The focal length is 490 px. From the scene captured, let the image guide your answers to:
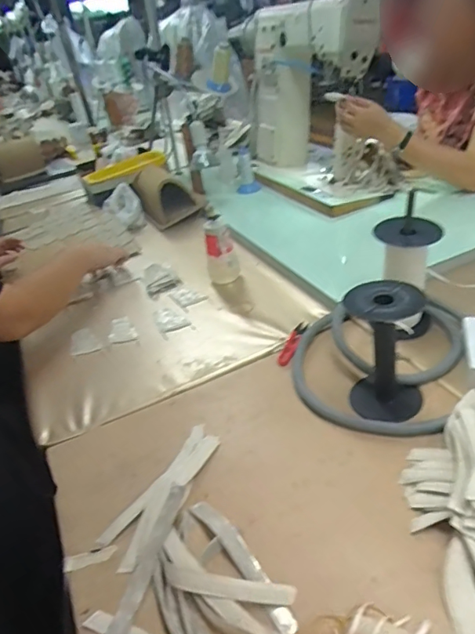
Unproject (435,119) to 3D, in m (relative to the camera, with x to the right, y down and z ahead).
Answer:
(0.499, -0.497, 1.225)

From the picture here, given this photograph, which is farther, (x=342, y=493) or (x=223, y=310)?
(x=223, y=310)

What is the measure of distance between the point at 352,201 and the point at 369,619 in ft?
2.953

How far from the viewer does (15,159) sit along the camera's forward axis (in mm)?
1770

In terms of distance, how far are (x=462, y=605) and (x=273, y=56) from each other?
1.206 metres

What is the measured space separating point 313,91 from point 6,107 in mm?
1355

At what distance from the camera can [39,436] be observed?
697 millimetres

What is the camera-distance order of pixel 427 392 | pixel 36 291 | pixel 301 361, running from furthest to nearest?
pixel 36 291
pixel 301 361
pixel 427 392

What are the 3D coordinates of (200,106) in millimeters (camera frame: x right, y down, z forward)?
(-114, -645, 1512)

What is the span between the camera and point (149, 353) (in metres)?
0.817

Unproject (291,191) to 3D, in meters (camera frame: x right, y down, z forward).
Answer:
(0.135, -0.308, 1.203)

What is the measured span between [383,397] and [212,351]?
28.1cm

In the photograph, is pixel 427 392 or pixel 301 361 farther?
pixel 301 361

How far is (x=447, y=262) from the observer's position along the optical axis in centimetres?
89.5

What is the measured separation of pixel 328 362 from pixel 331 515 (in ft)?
0.830

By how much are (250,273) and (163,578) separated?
60.3 centimetres

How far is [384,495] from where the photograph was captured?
53.8 centimetres

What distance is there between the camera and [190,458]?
0.618 metres

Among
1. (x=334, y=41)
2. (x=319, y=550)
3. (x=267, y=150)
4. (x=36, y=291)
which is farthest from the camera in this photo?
(x=267, y=150)

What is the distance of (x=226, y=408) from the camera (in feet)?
2.260

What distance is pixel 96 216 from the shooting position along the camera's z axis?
3.948ft

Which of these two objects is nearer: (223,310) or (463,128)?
(223,310)

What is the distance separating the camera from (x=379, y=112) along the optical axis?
103.8cm
